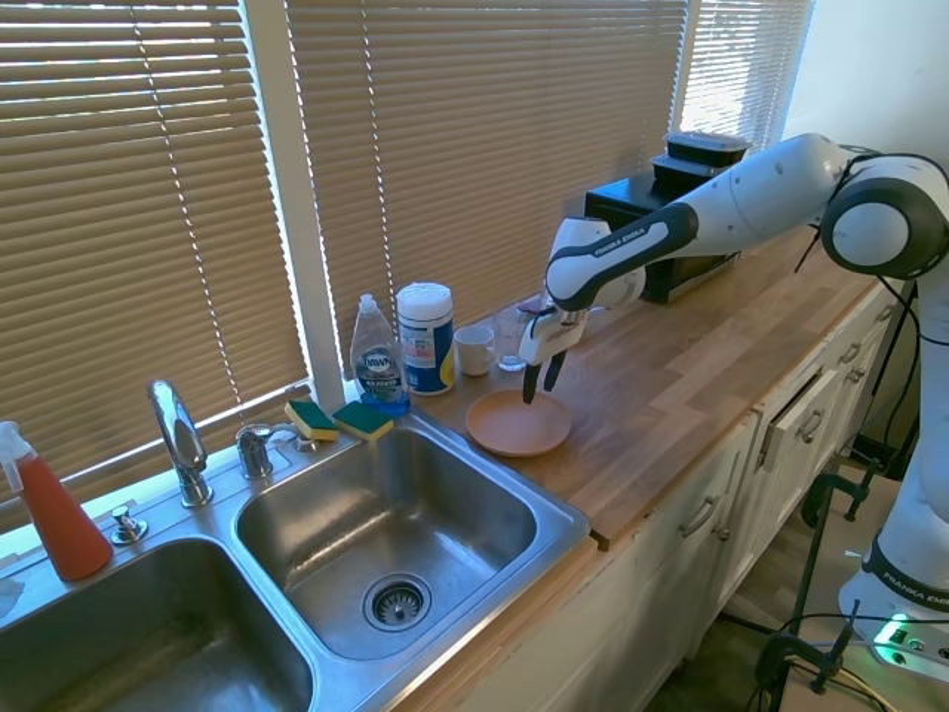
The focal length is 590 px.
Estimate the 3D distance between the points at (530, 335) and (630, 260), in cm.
24.3
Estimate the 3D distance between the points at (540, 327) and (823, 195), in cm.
45.6
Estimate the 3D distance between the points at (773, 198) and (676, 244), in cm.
12.5
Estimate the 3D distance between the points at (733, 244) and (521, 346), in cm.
38.2
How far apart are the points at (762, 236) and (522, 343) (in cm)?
41.3
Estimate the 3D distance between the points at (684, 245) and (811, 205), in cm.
15.3
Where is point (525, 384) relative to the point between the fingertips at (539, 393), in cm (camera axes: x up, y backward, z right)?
2.0, 5.2, -3.0
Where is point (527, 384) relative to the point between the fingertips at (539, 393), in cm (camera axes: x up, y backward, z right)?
2.0, 5.4, -2.8
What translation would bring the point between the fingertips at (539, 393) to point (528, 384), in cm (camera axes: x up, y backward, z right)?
2.0, 5.6, -2.5
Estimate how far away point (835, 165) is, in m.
0.70
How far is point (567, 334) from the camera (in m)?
1.11
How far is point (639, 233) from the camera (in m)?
0.82
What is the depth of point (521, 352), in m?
1.04
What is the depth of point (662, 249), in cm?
80.7
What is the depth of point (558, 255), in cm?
91.9
